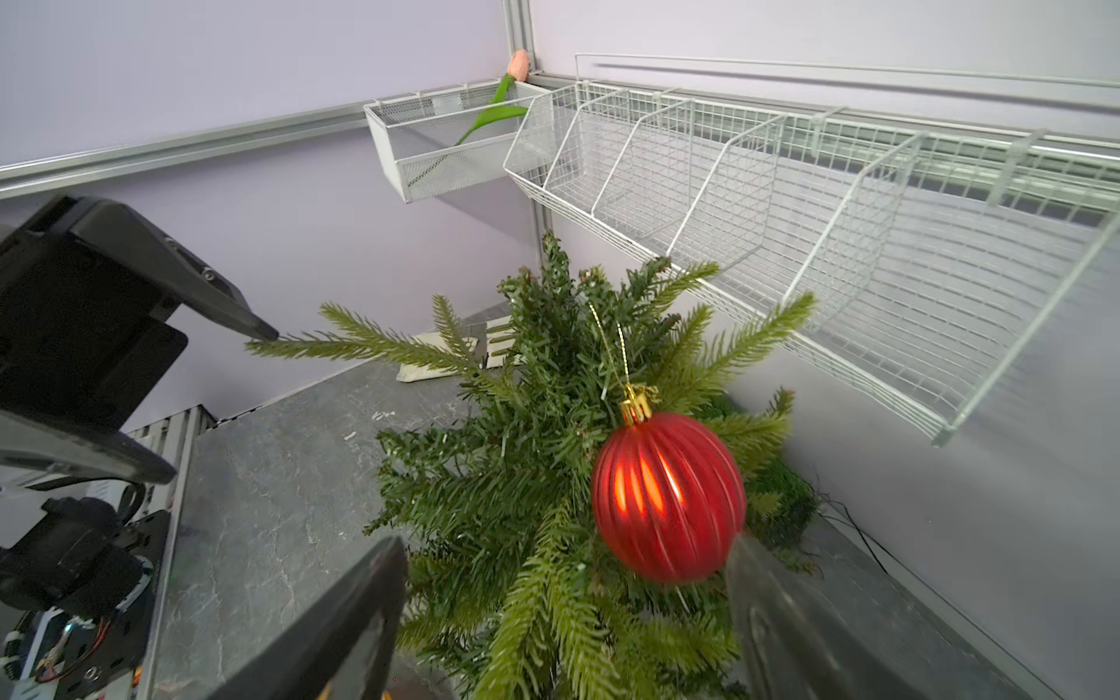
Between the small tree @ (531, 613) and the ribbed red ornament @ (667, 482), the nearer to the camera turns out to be the ribbed red ornament.
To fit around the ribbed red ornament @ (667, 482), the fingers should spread 2 inches.
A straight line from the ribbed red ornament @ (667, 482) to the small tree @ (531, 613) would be 4 inches long.
